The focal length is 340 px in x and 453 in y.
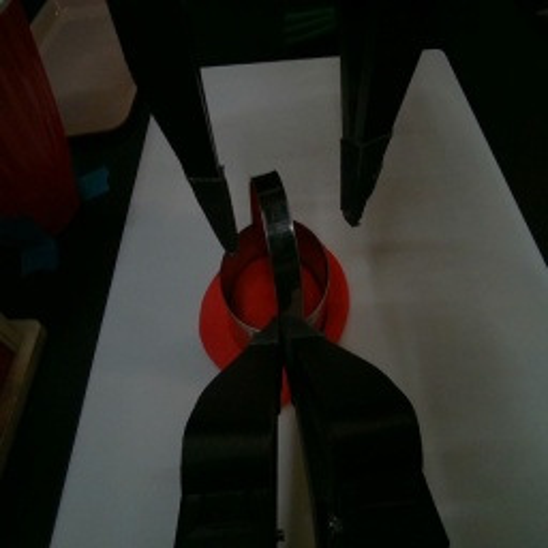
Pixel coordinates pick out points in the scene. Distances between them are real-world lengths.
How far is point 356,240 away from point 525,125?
0.581ft

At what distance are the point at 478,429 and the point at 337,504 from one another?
0.14 m

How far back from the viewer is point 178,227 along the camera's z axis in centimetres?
24.9

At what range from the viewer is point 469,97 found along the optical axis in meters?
0.30

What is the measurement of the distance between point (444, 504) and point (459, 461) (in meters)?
0.02

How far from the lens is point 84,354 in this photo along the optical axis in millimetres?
206

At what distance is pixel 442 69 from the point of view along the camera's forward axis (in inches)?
12.60

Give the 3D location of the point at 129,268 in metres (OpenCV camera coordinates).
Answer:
(-0.103, -0.005, 0.234)

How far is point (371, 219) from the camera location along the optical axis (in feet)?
0.79

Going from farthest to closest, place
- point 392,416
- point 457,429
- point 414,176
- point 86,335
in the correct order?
point 414,176
point 86,335
point 457,429
point 392,416

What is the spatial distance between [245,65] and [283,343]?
0.28 metres

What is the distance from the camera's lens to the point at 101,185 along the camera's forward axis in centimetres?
27.4

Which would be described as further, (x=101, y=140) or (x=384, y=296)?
(x=101, y=140)

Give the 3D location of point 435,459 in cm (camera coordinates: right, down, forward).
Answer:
(8.1, 6.9, 16.9)

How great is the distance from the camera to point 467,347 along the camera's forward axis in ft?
0.64

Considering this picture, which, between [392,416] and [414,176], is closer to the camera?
[392,416]

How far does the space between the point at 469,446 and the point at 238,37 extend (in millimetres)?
364

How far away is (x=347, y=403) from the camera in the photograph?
0.258 ft

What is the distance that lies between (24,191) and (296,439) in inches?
8.26

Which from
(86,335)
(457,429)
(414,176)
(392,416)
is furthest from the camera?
(414,176)

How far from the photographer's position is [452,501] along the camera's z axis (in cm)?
16.0

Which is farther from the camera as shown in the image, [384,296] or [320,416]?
[384,296]

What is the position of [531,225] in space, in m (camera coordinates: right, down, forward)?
(0.178, -0.028, 0.230)
